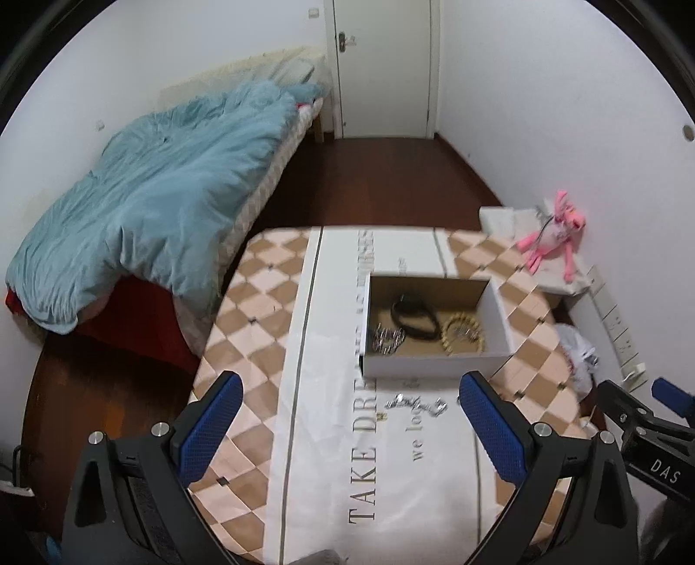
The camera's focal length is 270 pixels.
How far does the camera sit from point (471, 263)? 45.0 cm
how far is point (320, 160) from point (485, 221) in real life 136.8 cm
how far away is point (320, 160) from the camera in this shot 181.9 cm
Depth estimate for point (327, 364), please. 34.3 cm
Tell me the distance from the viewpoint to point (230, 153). 58.5 cm
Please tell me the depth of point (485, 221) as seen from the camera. 94.2 cm
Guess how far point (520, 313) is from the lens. 37.5 cm
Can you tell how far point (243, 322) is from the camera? 39.0 cm
